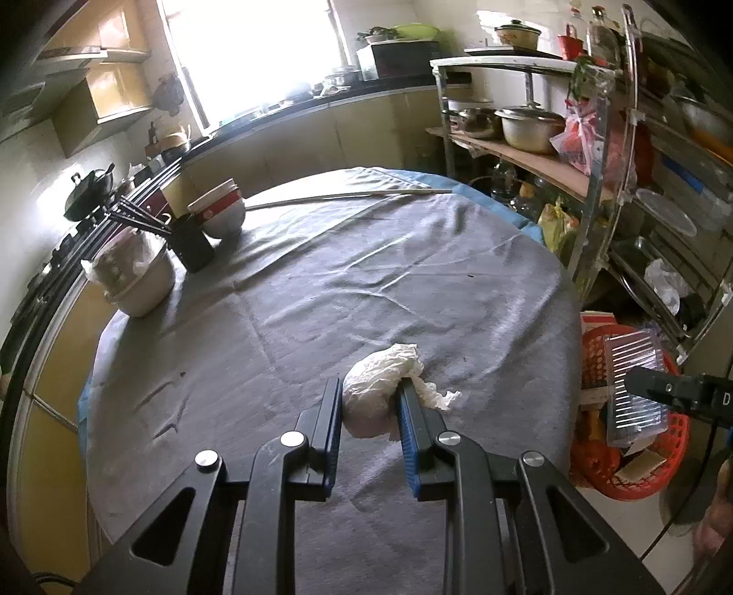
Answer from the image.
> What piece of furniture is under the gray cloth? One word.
Table
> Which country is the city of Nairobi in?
Nairobi is in Kenya.
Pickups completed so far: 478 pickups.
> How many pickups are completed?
478 pickups have been completed so far.
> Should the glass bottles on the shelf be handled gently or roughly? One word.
Gently
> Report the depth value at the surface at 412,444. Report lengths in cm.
7.9 cm
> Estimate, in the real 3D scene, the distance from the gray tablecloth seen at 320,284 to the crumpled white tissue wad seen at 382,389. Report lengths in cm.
27.7 cm
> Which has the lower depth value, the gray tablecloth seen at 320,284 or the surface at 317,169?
the gray tablecloth seen at 320,284
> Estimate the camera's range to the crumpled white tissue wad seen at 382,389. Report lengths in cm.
10.8 cm
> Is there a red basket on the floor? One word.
Yes
